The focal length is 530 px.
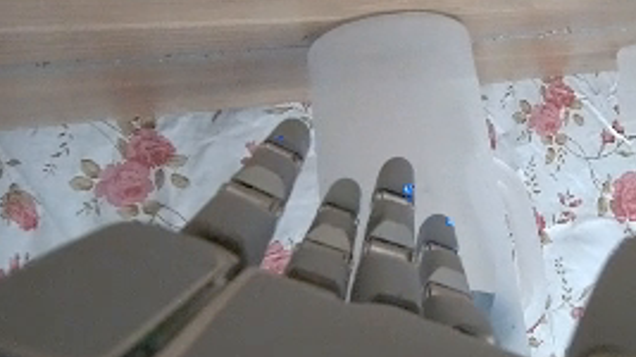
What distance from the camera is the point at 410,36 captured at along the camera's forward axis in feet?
1.270

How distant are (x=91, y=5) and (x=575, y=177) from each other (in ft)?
2.325

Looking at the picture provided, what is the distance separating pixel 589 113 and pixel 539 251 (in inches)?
17.33

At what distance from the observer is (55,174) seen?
28.18 inches

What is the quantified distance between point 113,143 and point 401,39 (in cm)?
45.4

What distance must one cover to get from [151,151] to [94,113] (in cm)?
9.5

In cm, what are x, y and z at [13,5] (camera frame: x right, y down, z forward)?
(-15.1, -8.3, 32.3)

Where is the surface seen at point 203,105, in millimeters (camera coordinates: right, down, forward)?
(-125, -79, 678)

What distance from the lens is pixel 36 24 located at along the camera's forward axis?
1.163 ft

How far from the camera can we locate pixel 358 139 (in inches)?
15.47

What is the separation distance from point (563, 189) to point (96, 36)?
2.199 feet

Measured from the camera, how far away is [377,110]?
15.23 inches

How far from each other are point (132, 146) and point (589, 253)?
679 mm

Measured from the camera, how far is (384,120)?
38.5cm

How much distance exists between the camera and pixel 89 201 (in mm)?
724

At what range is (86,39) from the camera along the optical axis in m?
0.389

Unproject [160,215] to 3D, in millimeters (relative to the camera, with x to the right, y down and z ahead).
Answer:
(-185, 43, 732)

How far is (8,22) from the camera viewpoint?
34.7 cm
